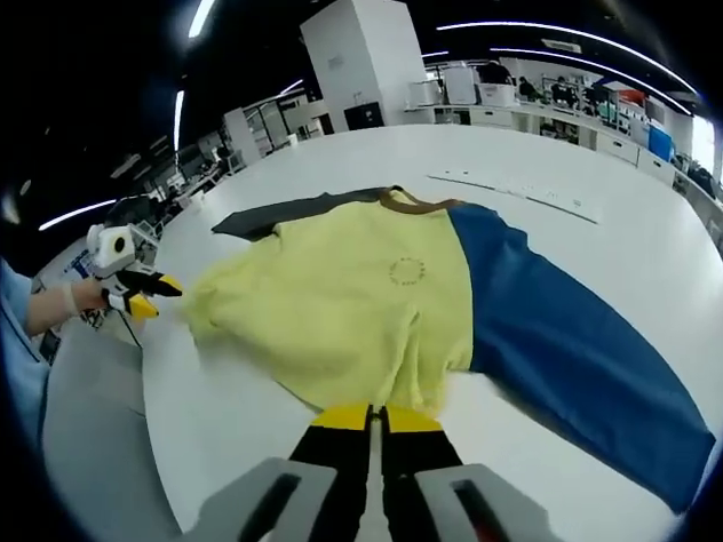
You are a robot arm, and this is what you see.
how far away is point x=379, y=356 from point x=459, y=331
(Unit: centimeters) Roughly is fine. about 6 centimeters
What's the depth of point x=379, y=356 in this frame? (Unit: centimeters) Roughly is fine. about 15 centimeters
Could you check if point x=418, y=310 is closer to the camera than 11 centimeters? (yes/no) no
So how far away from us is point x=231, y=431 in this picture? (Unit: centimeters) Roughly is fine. about 14 centimeters
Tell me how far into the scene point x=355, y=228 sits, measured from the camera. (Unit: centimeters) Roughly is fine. about 29 centimeters
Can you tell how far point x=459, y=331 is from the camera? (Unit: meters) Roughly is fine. about 0.15 meters
